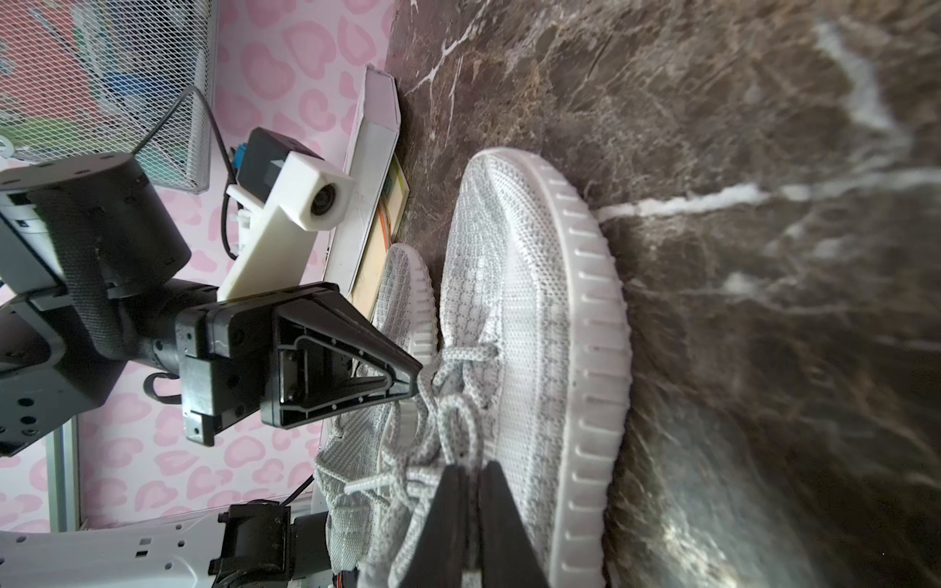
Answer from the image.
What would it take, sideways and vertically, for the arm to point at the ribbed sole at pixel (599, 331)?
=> Right by 0.044 m and up by 0.028 m
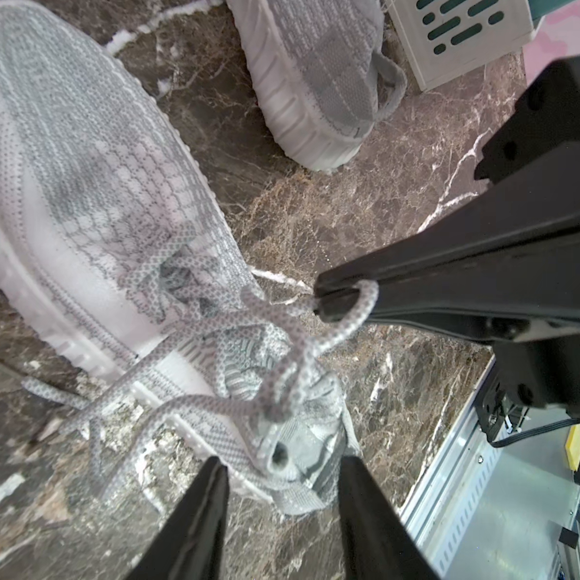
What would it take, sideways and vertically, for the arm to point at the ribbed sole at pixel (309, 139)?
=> Right by 0.015 m and up by 0.075 m
